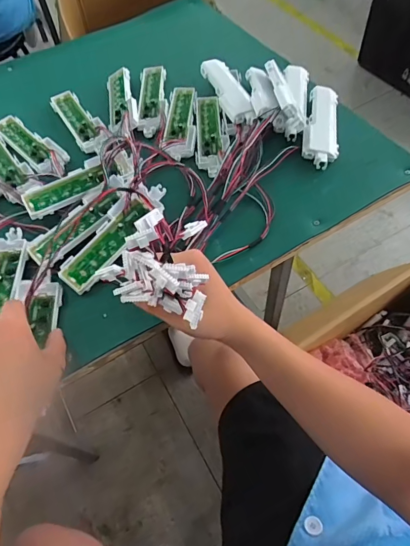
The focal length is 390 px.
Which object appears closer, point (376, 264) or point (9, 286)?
point (9, 286)

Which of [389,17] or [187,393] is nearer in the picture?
[187,393]

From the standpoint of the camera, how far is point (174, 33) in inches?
26.32

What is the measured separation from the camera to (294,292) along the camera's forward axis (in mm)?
1228

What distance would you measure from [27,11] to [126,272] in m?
1.39

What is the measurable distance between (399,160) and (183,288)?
36.4 centimetres

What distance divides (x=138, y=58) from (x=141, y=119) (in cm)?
16.1

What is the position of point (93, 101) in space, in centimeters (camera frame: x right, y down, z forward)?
(-17.4, -26.7, 60.4)

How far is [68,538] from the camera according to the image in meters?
0.56

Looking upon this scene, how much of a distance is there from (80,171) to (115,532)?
34.16 inches

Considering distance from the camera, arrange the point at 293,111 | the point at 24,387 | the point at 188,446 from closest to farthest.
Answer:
1. the point at 24,387
2. the point at 293,111
3. the point at 188,446

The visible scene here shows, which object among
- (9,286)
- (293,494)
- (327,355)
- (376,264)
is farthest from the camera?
(376,264)

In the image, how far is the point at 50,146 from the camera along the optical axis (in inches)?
21.79

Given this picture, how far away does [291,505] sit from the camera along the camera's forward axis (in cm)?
53.6

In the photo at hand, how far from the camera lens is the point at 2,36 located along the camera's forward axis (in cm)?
124.1

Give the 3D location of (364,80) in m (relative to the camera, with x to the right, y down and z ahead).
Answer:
(0.644, -0.775, 1.558)

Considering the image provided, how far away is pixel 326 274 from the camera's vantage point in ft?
4.17

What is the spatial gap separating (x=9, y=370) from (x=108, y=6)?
5.366 ft

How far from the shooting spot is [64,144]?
55.5 centimetres

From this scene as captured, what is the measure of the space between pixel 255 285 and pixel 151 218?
769 millimetres

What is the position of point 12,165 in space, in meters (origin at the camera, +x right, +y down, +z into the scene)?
(-0.269, -0.150, 0.540)

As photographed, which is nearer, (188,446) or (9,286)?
(9,286)

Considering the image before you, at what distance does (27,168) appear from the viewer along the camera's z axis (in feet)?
1.76
